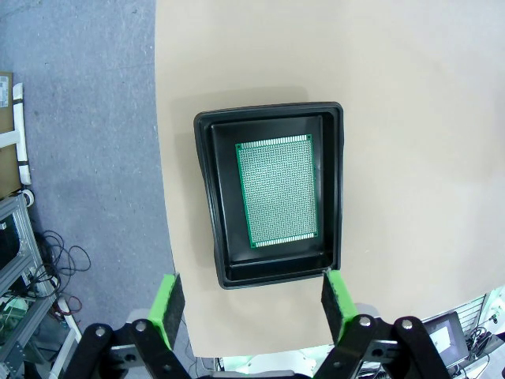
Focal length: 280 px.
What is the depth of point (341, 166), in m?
0.27
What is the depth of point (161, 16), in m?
0.23
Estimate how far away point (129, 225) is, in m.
1.21
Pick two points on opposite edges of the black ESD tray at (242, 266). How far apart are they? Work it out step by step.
Real size ~ 13.1 cm
Edge pixels: (207, 201), (341, 186)
Size in the image = sqrt((341 - 207)**2 + (201 - 186)**2) = 135 px
